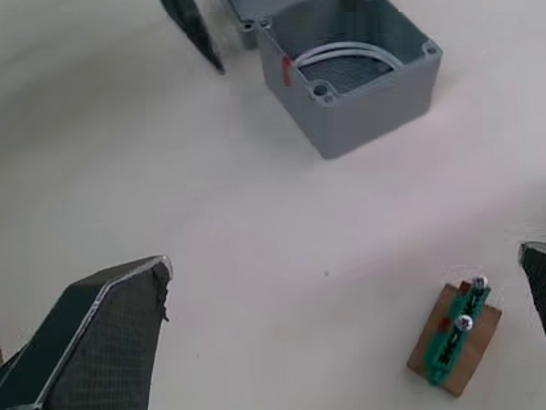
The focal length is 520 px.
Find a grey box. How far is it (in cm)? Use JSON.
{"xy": [347, 99], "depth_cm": 24.7}
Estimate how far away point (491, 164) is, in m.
0.272
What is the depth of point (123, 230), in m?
0.266
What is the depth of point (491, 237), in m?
0.250
